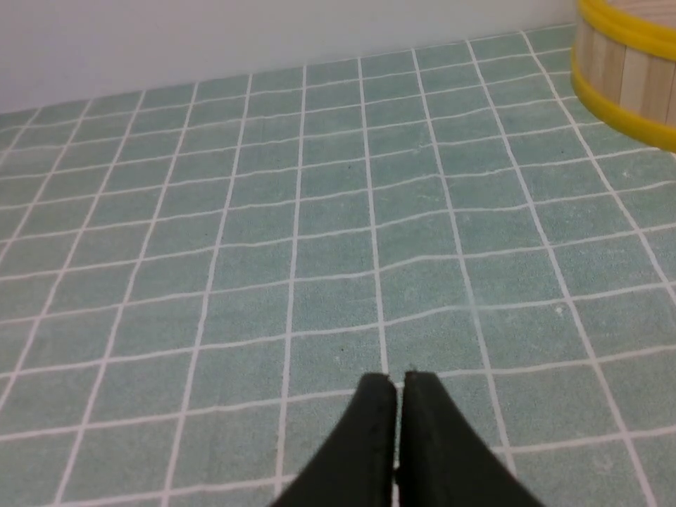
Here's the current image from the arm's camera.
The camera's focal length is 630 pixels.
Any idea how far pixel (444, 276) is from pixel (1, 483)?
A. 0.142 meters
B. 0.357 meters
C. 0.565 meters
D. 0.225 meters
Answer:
D
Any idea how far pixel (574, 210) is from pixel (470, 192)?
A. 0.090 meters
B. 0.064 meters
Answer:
B
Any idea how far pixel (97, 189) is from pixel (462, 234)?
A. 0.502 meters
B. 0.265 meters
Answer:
B
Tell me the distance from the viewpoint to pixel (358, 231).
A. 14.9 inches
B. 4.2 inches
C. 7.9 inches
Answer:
A
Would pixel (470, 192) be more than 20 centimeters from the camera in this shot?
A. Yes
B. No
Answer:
A
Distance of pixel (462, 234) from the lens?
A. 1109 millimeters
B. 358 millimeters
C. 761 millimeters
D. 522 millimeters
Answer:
B
